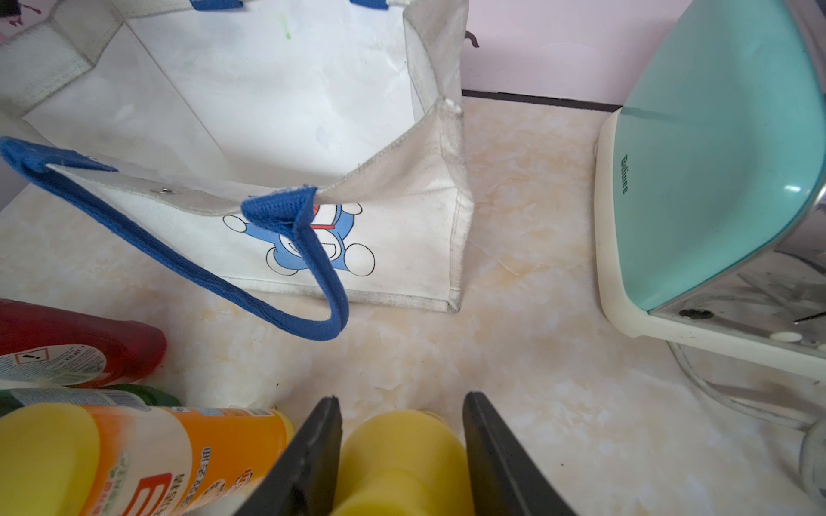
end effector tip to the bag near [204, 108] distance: 36.1 centimetres
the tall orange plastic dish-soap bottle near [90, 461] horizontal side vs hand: left
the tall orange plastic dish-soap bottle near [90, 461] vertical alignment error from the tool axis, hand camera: down: 3.1 centimetres
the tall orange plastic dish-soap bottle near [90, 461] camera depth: 11.2 centimetres
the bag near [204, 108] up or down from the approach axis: up
